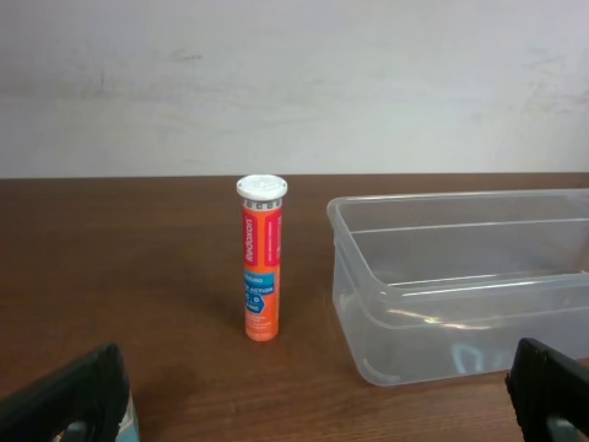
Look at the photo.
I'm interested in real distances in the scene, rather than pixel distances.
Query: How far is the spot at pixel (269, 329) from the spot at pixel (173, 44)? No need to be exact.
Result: 16 in.
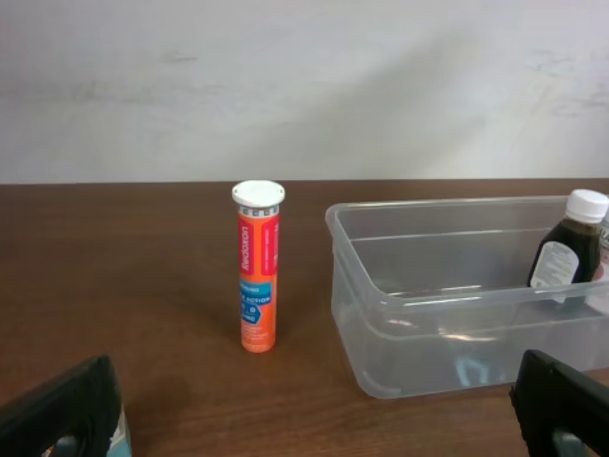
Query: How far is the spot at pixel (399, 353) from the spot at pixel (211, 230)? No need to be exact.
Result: 12 in.
